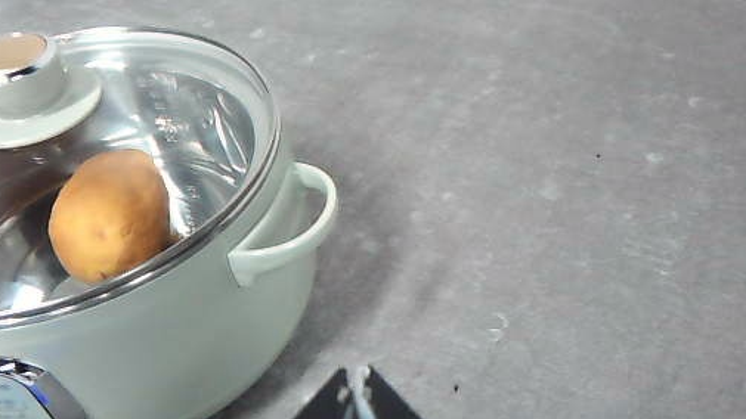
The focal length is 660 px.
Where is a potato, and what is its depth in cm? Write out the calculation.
Location: (110, 222)
Edges: (51, 242), (164, 186)
Size in the image = sqrt((164 - 51)^2 + (242 - 186)^2) = 126 px
Actual size ≈ 6.8 cm
Depth = focal length * actual size / size in the image = 660 * 6.8 / 126 = 35.6 cm
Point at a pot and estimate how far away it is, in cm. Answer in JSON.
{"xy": [5, 354], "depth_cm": 29.1}
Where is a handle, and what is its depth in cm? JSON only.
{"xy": [247, 261], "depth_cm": 31.6}
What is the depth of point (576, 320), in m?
0.414
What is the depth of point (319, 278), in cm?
46.0
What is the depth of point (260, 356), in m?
0.369
